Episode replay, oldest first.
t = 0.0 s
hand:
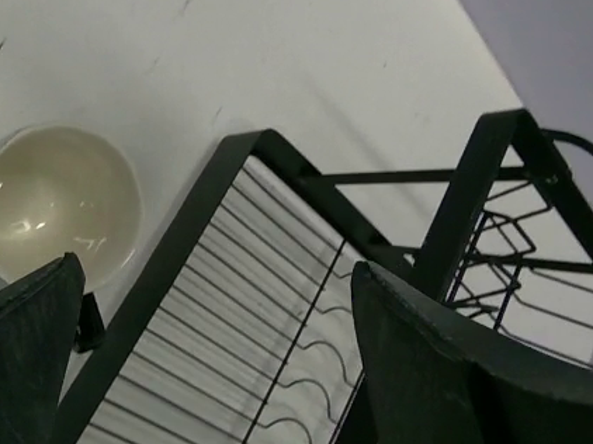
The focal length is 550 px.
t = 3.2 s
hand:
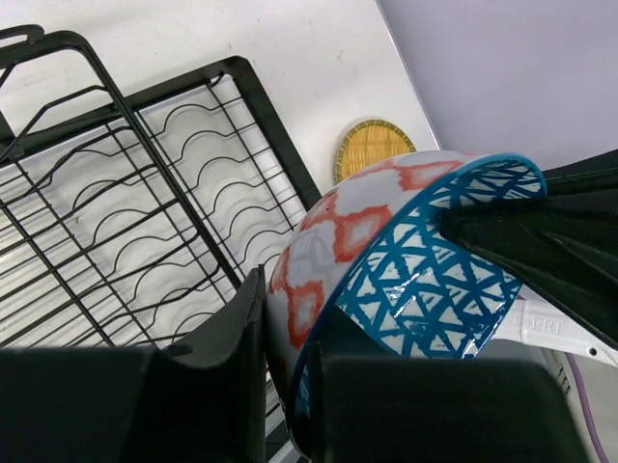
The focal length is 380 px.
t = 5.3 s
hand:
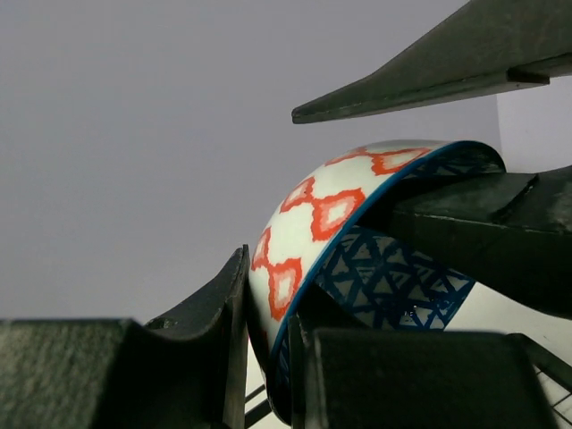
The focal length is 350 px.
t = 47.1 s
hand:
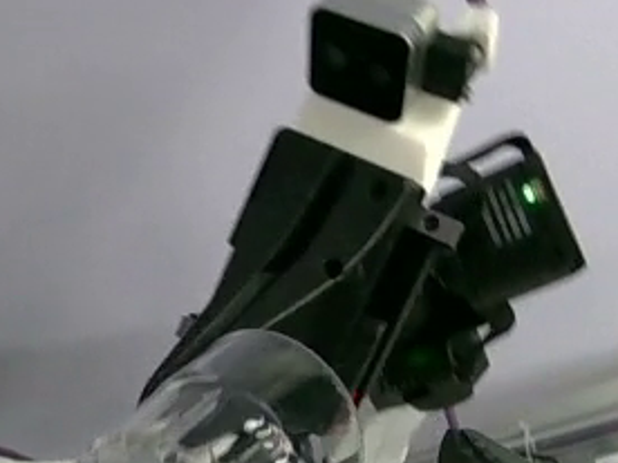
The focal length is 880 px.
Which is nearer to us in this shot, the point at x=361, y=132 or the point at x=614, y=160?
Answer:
Should be the point at x=361, y=132.
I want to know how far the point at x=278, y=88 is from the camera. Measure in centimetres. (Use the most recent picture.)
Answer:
That's 81.9 cm.
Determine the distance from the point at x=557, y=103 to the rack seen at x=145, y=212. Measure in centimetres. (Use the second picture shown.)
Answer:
approx 59.8 cm
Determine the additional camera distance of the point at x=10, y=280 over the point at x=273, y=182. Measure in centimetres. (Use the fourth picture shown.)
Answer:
My estimate is 53.4 cm.
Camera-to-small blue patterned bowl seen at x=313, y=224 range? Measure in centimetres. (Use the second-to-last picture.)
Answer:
Around 9.4 cm.
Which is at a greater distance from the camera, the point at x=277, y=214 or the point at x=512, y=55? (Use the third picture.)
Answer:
The point at x=277, y=214 is deeper.
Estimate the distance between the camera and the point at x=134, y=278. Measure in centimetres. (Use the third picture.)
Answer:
Around 57.2 cm.
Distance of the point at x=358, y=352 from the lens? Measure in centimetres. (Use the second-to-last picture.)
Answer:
3.2 cm from the camera.
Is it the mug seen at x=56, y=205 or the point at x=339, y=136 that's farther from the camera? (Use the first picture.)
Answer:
My answer is the point at x=339, y=136.
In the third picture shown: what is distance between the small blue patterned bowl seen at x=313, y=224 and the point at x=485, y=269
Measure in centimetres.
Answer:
Roughly 4.3 cm.
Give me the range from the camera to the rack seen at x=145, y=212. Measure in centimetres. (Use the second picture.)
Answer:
41.8 cm from the camera.
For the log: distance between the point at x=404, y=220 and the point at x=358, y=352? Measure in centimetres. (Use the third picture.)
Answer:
They're about 6.7 cm apart.
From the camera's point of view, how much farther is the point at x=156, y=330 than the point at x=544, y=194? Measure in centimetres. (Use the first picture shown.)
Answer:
About 9.5 cm.
